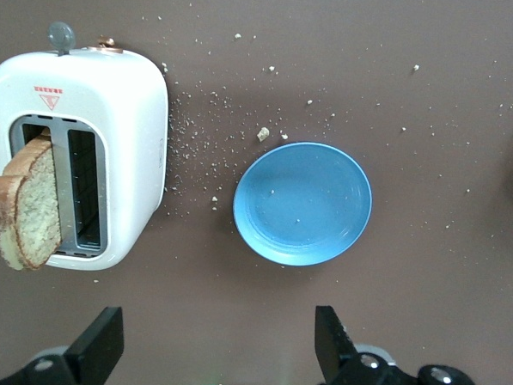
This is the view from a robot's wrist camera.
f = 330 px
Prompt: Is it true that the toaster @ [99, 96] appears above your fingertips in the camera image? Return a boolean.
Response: true

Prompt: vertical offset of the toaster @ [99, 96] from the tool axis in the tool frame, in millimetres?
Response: up by 130 mm

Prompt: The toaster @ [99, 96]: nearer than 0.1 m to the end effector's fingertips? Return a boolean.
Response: false

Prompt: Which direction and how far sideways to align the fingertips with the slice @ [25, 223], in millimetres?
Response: left by 172 mm

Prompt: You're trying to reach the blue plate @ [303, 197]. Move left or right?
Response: right

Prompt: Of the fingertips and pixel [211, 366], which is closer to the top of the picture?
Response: the fingertips

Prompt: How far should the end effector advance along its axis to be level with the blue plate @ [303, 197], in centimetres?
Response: 33.0 cm

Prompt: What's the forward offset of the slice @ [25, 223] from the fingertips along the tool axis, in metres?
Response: 0.117 m

